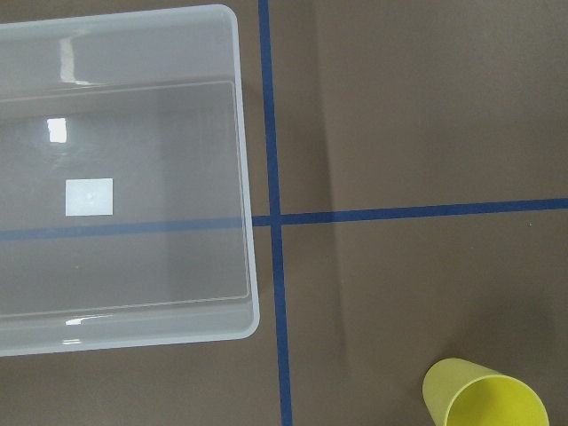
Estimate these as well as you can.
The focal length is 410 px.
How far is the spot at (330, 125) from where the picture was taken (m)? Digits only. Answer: 0.400
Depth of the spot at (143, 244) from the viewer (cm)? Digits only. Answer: 39.1
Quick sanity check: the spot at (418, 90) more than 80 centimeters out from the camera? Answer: No.
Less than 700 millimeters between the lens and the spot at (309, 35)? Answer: Yes.
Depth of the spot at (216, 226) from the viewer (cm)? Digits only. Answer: 39.2
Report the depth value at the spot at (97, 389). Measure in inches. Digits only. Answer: 15.0
